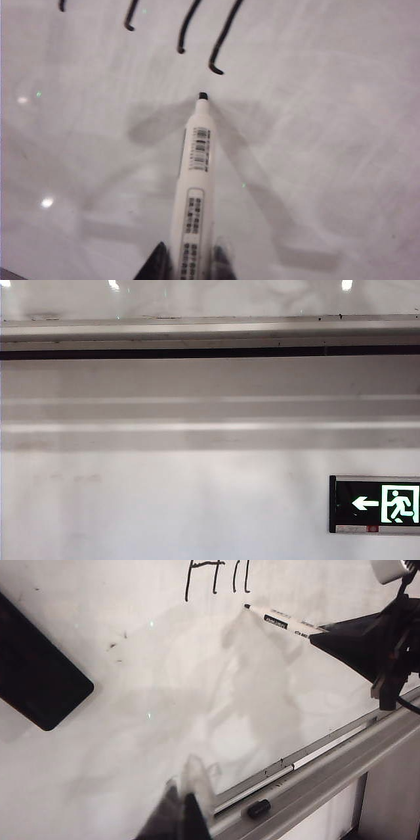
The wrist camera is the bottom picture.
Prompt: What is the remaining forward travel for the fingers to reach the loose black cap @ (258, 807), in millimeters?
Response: About 253mm.

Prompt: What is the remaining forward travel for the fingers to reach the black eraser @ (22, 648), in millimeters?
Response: About 139mm.

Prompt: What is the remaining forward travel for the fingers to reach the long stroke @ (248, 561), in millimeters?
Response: About 312mm.

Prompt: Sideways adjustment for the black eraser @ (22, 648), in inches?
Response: For the black eraser @ (22, 648): 5in left.

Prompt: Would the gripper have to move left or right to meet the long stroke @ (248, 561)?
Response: Right for the long stroke @ (248, 561).

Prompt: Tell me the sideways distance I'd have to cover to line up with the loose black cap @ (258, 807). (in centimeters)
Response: That's 7cm right.

